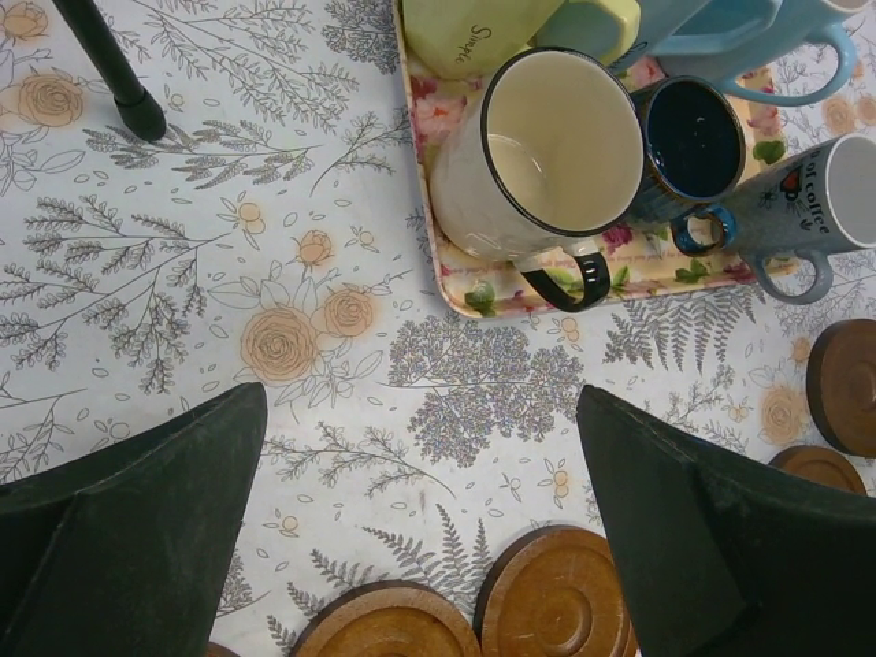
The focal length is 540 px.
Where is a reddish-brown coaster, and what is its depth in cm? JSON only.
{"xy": [400, 619], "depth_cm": 28.3}
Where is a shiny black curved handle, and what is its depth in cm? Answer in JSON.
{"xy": [594, 270], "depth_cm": 25.6}
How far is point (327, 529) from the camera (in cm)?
28.3
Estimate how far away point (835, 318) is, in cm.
42.8
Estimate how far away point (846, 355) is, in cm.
41.3
